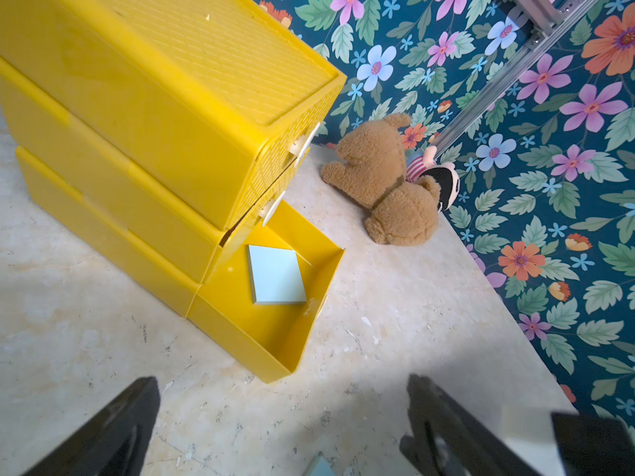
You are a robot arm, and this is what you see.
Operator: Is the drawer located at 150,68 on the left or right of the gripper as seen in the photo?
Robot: Left.
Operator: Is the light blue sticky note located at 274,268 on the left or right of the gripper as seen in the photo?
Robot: Left.
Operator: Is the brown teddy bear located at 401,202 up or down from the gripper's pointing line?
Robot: Move the gripper down.
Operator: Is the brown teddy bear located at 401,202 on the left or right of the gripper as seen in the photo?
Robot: Right.
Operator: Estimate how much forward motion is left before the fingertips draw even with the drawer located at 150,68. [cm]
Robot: I'd say 10.0 cm.
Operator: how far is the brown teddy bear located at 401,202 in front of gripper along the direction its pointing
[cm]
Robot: Around 39.1 cm forward.
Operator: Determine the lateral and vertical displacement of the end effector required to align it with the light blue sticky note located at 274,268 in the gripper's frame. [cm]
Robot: Move 1.7 cm left and 11.1 cm down.
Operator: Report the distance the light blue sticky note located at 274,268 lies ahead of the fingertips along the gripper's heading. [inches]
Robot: 9.8 in more.
